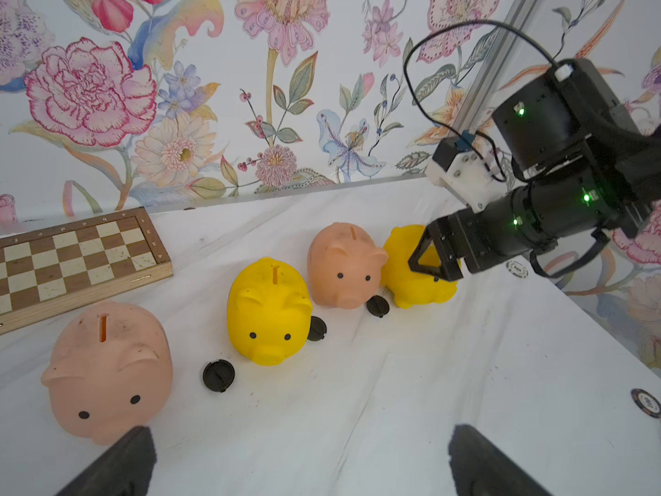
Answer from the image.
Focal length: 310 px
Along where the gripper points, the separation between its tips and the peach-pink piggy bank at (106, 378) is 0.122 m.
Depth-wise, along the approach, the yellow piggy bank at (268, 302) lies in front of the fingers by 0.209 m.
The horizontal offset in the image from the tool tip to the yellow piggy bank at (268, 302) is 0.036 m to the left.
Along the tool axis, the chessboard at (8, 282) sits beyond the tool tip by 0.250 m.
To reach the chessboard, the hand has to go left.
